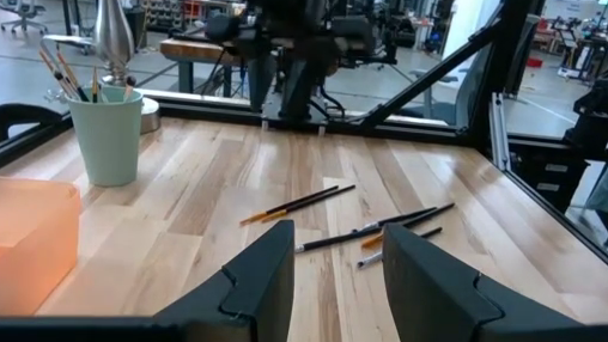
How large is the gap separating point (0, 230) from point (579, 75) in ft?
16.829

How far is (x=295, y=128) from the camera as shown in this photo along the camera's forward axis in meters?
0.769

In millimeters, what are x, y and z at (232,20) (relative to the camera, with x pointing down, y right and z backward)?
(-162, -77, -423)

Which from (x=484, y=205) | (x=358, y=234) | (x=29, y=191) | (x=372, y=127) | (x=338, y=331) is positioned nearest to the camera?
(x=338, y=331)

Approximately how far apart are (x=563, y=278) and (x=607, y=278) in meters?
0.055

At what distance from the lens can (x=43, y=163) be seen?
0.520m

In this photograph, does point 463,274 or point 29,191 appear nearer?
point 463,274

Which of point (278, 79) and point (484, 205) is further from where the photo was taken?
point (278, 79)

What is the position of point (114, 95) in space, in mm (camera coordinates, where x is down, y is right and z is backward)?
(-95, -238, -490)

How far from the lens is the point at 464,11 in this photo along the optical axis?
3.910m

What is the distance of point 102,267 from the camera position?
34.6cm

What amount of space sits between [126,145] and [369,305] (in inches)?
13.29

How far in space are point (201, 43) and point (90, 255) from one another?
1799mm

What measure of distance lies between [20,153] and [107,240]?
0.870 ft

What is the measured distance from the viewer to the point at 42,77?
393.1 cm

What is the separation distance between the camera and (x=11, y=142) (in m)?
0.531

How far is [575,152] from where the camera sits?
31.42 inches

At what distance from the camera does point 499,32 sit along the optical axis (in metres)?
0.700

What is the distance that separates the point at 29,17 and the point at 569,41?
20.514ft

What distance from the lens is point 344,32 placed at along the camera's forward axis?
1.249 ft

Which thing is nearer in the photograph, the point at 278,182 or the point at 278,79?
the point at 278,182

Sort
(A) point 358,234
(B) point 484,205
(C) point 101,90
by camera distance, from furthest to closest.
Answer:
(B) point 484,205, (C) point 101,90, (A) point 358,234

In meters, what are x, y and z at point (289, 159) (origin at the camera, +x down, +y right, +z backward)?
(-0.018, -0.024, -0.626)
